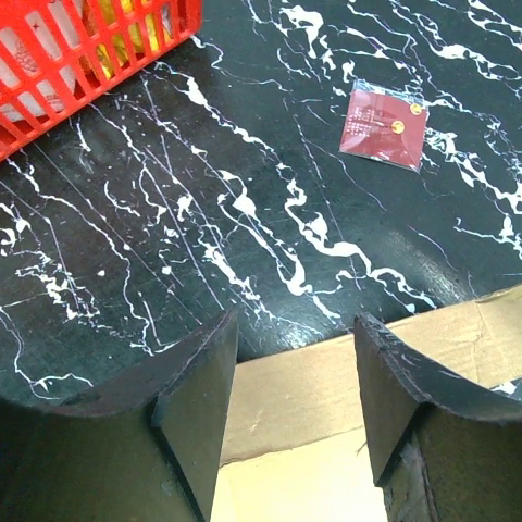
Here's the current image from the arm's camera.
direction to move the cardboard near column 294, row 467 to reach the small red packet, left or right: right
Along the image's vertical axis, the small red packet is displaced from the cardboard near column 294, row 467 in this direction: up.
